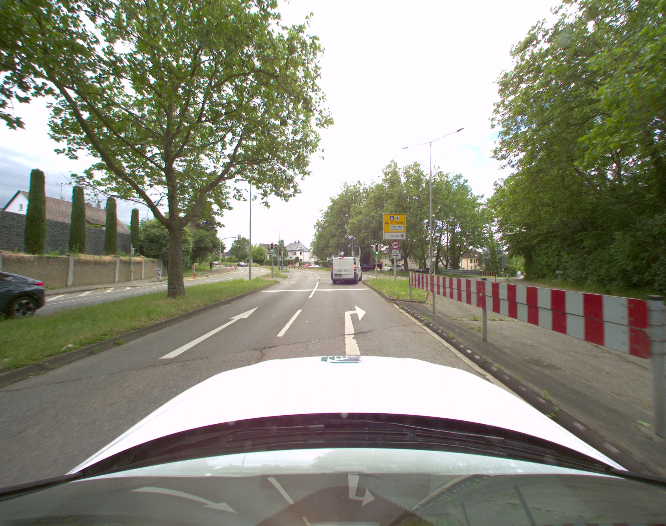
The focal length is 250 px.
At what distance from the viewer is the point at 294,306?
29.8 ft

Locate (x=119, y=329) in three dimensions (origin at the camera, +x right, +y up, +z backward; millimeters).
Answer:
(-4742, -1451, -5413)

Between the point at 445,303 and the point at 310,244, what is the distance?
59042mm

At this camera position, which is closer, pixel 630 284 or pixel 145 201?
pixel 145 201

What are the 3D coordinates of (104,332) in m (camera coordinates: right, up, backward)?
(-4.81, -1.46, -5.14)

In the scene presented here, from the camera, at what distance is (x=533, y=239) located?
25.4 meters

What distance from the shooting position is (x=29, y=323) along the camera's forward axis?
229 inches

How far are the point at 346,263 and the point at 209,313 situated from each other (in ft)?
34.9

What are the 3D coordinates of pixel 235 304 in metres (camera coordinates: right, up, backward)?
(-4.11, -1.69, -10.03)

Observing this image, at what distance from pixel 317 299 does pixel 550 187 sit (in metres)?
14.6

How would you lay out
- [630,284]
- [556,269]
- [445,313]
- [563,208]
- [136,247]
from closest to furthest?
1. [445,313]
2. [630,284]
3. [563,208]
4. [556,269]
5. [136,247]

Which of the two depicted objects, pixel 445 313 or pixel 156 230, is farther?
pixel 156 230

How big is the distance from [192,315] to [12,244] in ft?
65.1

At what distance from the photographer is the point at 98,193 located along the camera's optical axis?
8462 millimetres

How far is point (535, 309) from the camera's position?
3338 mm

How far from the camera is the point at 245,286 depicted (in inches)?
563

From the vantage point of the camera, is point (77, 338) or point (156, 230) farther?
point (156, 230)

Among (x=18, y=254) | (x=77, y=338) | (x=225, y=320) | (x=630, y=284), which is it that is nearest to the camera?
(x=77, y=338)

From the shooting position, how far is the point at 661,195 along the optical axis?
10.8m

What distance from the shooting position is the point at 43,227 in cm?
1720

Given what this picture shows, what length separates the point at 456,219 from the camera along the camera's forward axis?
41116mm

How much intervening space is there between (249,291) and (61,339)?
8504 millimetres

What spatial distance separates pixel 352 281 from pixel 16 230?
76.3ft
